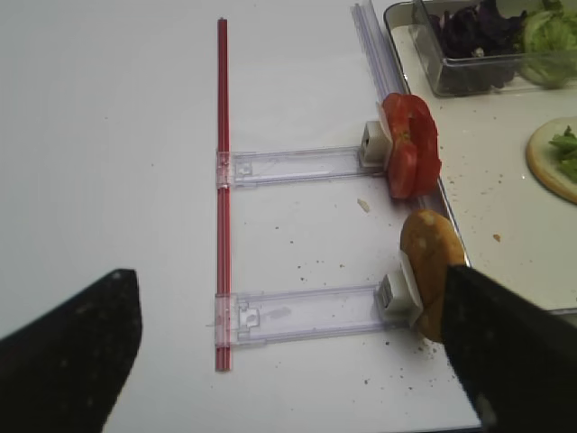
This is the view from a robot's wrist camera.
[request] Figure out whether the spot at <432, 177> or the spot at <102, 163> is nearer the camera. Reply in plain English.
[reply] The spot at <432, 177> is in front.
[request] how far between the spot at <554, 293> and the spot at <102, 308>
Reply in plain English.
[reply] roughly 34.6 centimeters
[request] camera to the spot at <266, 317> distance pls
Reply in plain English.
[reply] 33.2 centimeters, roughly.
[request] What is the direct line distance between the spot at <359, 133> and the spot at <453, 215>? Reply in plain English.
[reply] Approximately 11.8 centimeters.
